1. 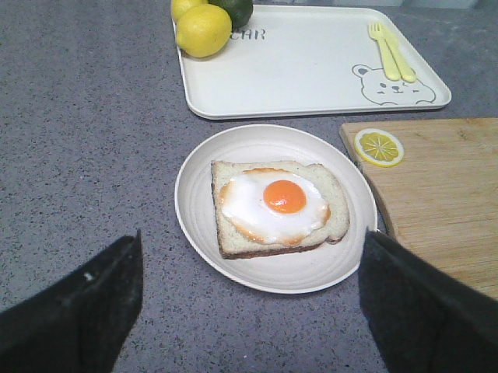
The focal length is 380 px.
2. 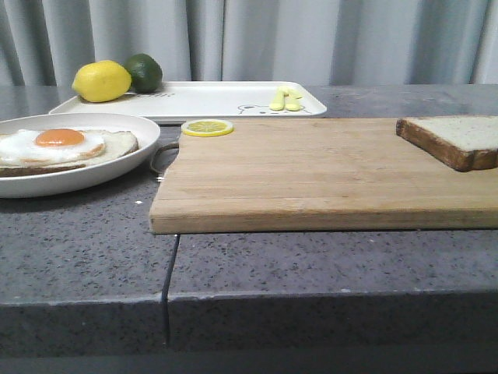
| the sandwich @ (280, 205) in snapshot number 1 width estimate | 133 millimeters |
